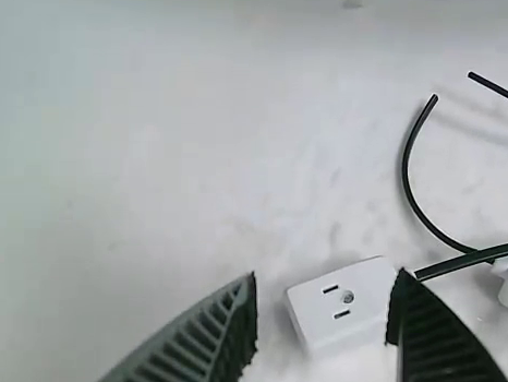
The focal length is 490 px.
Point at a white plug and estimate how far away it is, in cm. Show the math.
Location: (337, 310)
Opposite edges: (335, 271), (360, 344)
Apparent size = sqrt((360 - 335)^2 + (344 - 271)^2) = 77 px
Actual size: about 2.8 cm
Depth = focal length * actual size / apparent size = 490 * 2.8 / 77 = 17.8 cm
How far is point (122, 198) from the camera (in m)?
0.227
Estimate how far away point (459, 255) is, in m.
0.196
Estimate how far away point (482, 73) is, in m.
0.265
